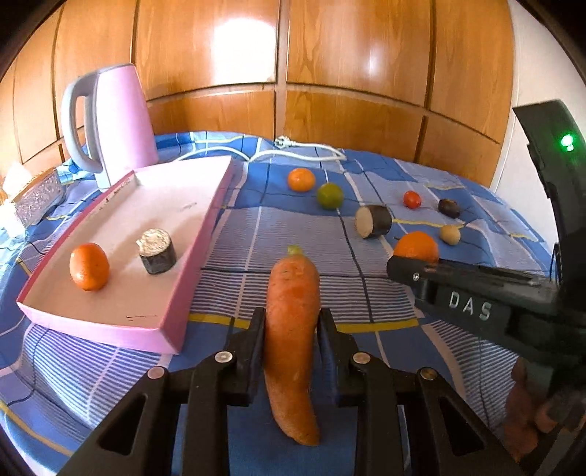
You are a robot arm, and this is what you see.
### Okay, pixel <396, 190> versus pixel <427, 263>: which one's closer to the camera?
Pixel <427, 263>

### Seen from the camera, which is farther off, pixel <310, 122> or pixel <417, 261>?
Pixel <310, 122>

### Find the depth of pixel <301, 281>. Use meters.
0.115 metres

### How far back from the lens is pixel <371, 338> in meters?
0.133 metres

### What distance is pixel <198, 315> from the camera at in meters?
0.138 metres

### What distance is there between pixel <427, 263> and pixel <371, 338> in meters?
0.060 metres

